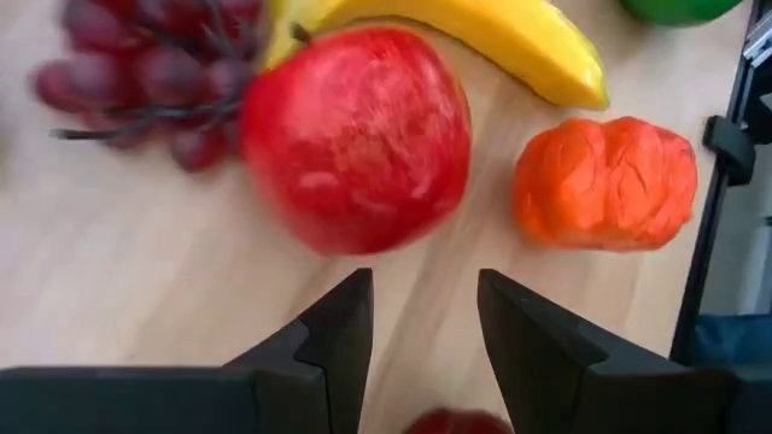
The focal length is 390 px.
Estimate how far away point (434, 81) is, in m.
0.114
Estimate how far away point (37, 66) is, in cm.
14.1
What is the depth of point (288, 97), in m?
0.107
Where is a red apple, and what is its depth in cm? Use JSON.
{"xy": [356, 138], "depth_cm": 10.6}
